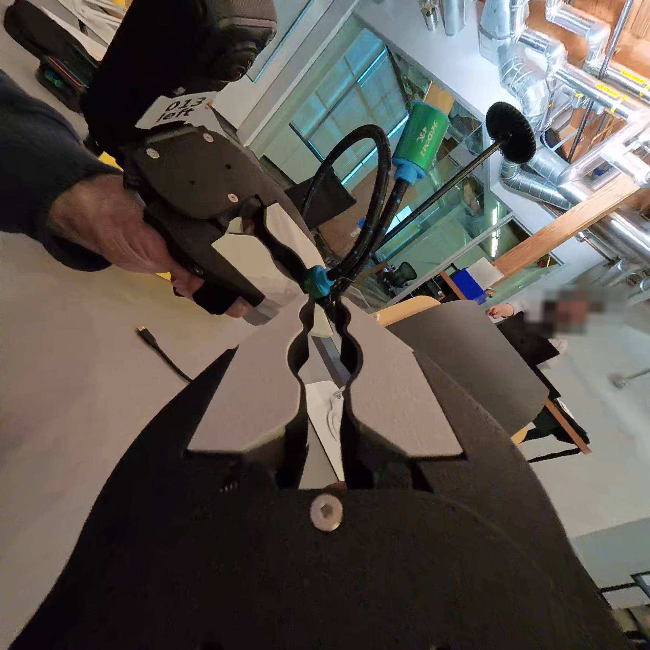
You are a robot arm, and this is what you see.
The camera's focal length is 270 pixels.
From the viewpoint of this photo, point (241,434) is 7 cm away.
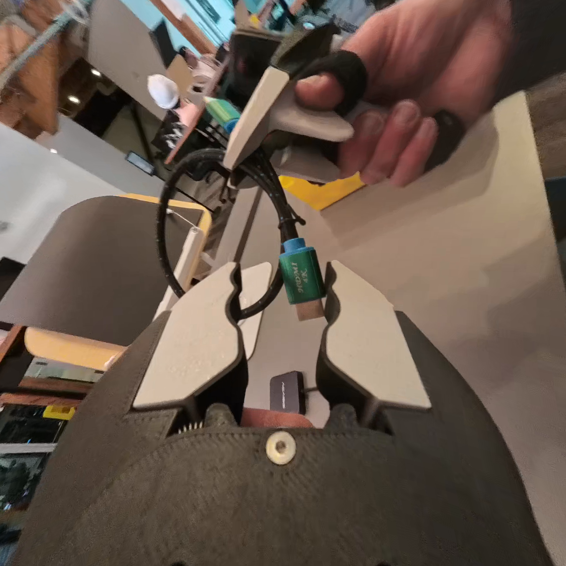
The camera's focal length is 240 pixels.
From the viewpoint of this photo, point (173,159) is 271 cm away.
